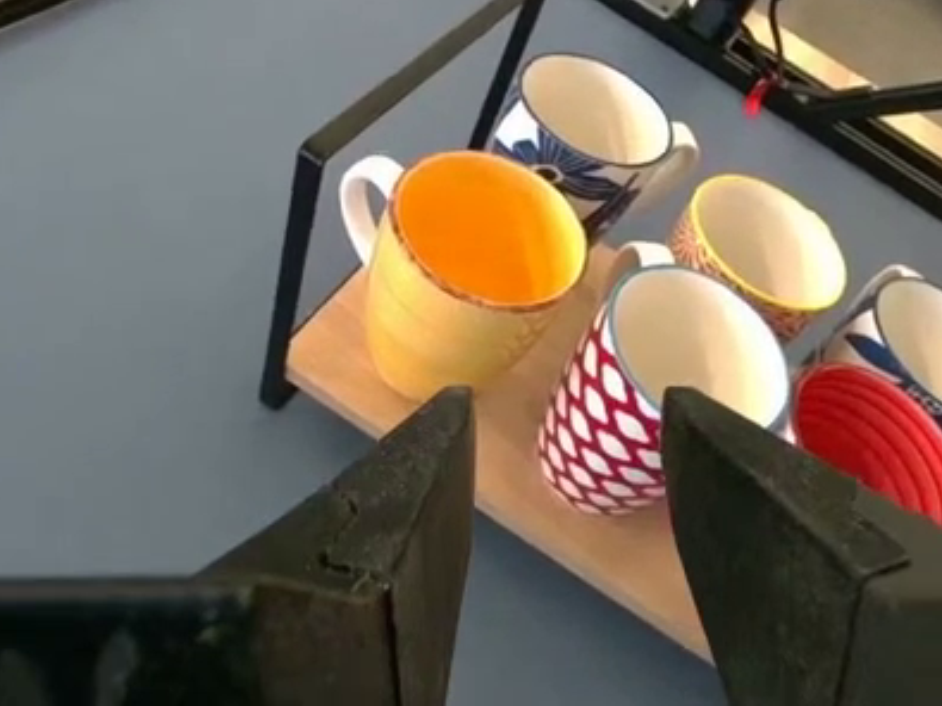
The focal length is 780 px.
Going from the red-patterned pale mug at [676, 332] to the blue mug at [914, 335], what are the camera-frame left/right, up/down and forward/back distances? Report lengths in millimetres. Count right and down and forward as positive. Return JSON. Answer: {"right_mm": 131, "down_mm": 5, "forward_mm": 52}
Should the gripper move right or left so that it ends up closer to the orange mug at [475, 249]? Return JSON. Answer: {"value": "left"}
